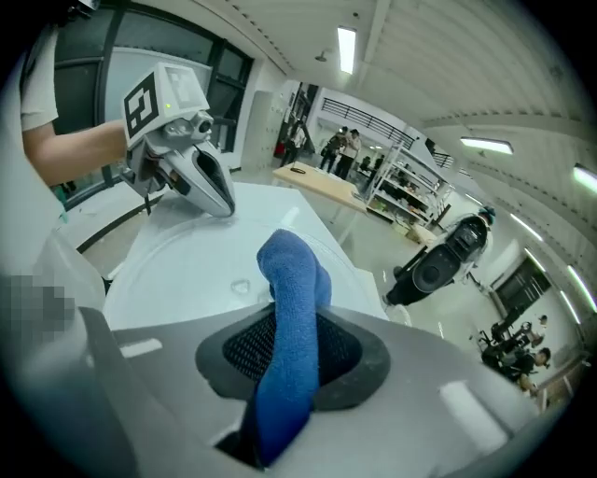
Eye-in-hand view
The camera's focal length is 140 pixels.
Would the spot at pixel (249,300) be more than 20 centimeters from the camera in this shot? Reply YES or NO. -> NO.
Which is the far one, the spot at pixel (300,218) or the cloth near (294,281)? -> The spot at pixel (300,218).
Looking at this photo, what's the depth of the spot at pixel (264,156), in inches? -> 118.7 inches.
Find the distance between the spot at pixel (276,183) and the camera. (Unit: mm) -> 1355 millimeters.
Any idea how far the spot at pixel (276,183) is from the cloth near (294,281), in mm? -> 1391 millimeters.
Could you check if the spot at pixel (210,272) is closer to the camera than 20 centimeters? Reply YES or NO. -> YES.
